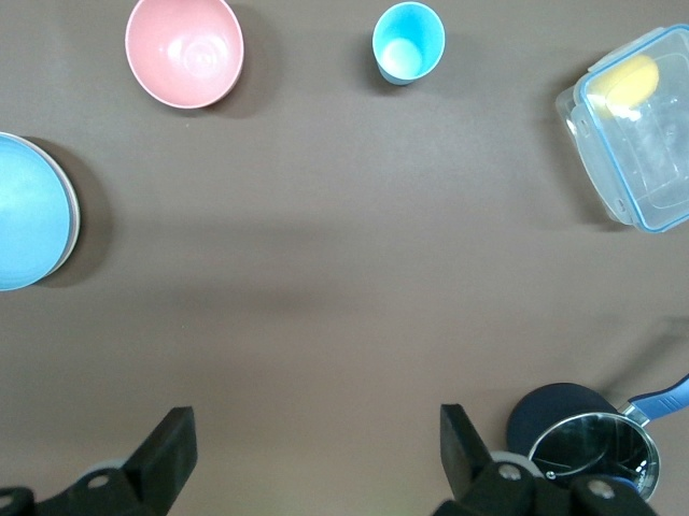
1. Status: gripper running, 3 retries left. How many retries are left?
There are 3 retries left.
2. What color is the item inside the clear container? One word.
Yellow
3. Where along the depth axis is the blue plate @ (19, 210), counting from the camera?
54.1 cm
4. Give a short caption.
Kitchenware on a plain surface, seen from above
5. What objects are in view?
Pink bowl, blue cup, stacked plates, lidded container, pot, black gripper
